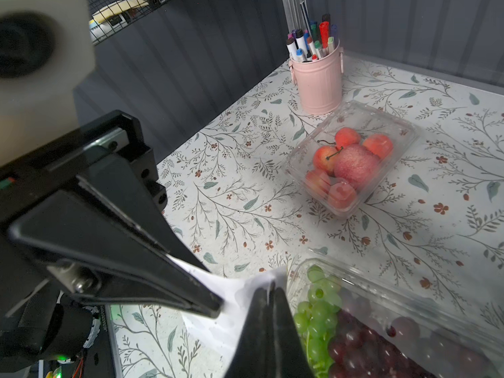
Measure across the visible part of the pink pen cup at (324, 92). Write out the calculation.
Physical span ~ 10.5 cm
Endpoints: (316, 61), (330, 111)
Apparent span = sqrt((330 - 316)**2 + (111 - 61)**2) = 52 px
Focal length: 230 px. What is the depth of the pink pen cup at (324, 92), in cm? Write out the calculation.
Depth = focal length * physical span / apparent span = 230 * 10.5 / 52 = 46.4 cm
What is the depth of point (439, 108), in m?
0.408
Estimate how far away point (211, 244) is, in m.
0.391
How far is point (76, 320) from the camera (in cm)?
33.1
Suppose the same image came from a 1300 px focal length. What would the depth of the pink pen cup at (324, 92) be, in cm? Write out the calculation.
Depth = focal length * physical span / apparent span = 1300 * 10.5 / 52 = 262.5 cm
